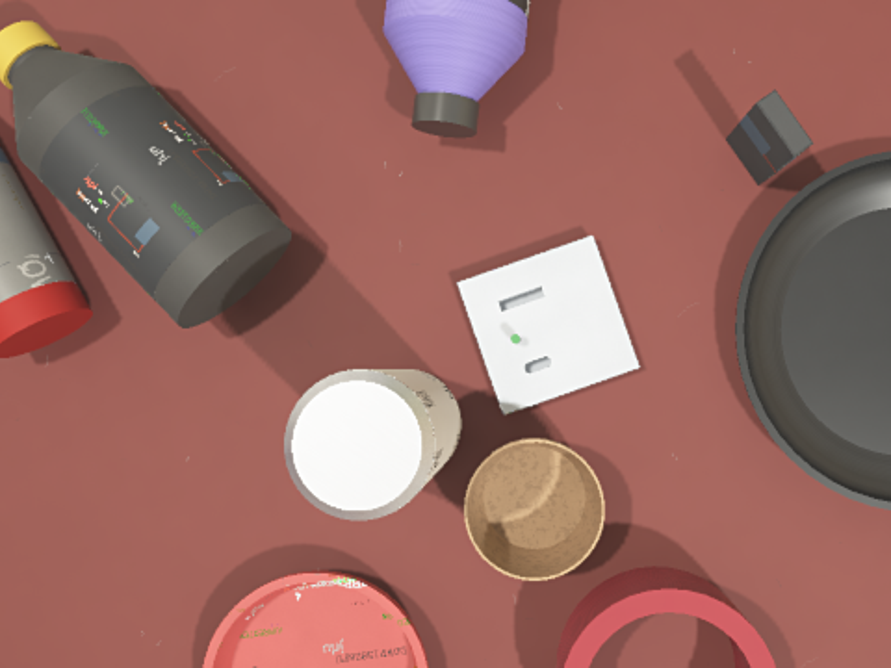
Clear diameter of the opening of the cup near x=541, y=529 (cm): 5.9
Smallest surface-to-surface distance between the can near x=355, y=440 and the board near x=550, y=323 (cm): 2.0
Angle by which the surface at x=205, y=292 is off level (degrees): 89
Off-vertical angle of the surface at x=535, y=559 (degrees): 10
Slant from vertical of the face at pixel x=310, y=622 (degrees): 90
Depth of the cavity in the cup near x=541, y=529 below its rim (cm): 4.1
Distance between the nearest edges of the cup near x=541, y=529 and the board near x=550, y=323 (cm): 1.4
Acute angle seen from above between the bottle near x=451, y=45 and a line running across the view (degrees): 84
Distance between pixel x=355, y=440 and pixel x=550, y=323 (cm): 14.7
